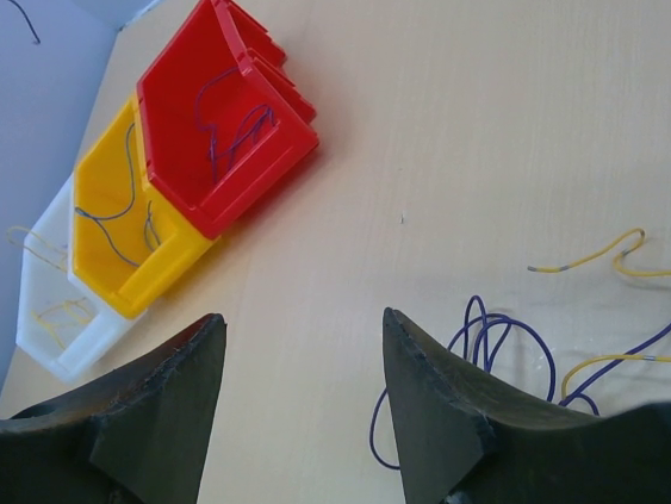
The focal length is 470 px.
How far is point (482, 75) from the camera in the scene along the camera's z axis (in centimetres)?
28.6

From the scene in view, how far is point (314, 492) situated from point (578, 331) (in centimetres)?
17.3

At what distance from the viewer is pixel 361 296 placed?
29.5 cm

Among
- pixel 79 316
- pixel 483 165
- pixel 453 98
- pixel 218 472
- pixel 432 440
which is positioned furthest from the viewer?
pixel 79 316

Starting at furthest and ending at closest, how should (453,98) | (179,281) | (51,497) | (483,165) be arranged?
(179,281)
(453,98)
(483,165)
(51,497)

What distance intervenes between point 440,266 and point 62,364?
38.1cm

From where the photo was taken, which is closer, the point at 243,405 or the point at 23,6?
the point at 243,405

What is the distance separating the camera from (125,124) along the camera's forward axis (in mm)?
434

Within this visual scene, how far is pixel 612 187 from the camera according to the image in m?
0.220

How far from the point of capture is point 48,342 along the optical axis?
0.439 m

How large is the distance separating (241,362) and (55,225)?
0.292 metres

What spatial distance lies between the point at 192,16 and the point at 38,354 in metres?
0.340

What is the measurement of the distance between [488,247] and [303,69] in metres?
0.247

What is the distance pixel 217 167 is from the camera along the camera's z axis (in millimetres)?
414

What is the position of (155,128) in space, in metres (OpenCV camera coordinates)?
(-0.147, -0.101, 0.381)

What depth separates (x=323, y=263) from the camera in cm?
32.5

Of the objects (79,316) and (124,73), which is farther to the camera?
(124,73)

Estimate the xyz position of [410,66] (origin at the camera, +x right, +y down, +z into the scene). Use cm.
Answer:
(5.1, -12.8, 32.7)

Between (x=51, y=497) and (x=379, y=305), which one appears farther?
(x=379, y=305)

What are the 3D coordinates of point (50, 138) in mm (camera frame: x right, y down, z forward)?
(-465, -185, 751)

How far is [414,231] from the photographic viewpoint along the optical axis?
0.284m

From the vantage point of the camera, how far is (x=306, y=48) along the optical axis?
41.7 centimetres

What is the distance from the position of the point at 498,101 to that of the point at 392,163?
7.3 centimetres
